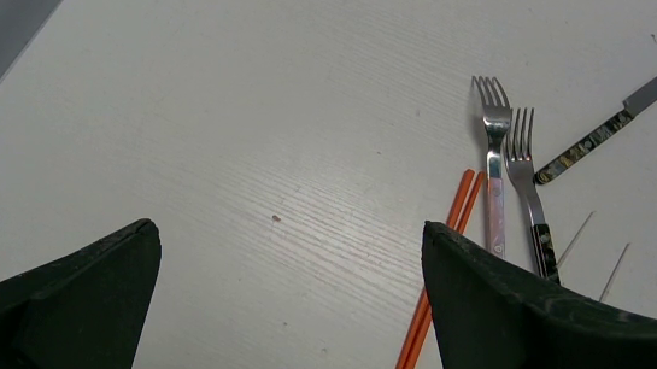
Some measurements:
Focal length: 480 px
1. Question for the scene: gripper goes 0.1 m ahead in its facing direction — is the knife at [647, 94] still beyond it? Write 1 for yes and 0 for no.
1
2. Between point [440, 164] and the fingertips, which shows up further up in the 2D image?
point [440, 164]
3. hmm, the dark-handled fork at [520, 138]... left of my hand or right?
right
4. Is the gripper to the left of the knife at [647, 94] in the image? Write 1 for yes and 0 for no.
1
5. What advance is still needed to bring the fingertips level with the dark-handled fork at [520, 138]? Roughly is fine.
20 cm
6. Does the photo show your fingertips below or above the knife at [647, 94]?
below
